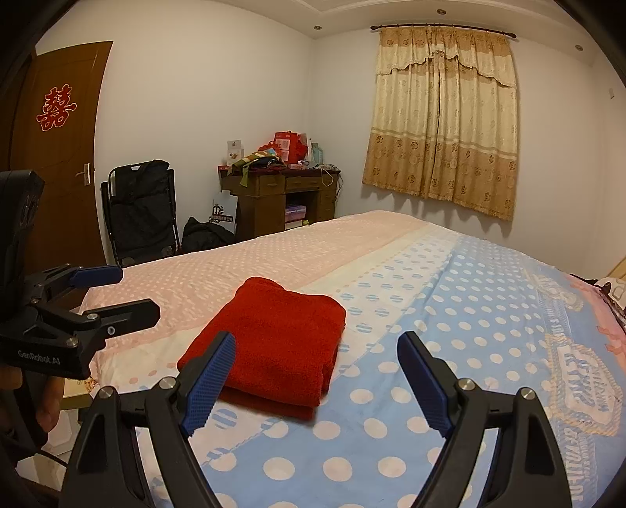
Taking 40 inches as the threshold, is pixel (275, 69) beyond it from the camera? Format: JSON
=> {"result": true}
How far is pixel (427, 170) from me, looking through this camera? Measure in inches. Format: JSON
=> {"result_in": 74.1}
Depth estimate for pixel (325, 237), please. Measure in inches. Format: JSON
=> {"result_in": 33.3}
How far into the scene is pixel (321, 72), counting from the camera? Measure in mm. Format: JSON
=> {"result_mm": 2206}
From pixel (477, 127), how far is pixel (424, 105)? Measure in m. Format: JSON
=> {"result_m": 0.529}
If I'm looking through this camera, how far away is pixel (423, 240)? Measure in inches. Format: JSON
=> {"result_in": 36.1}
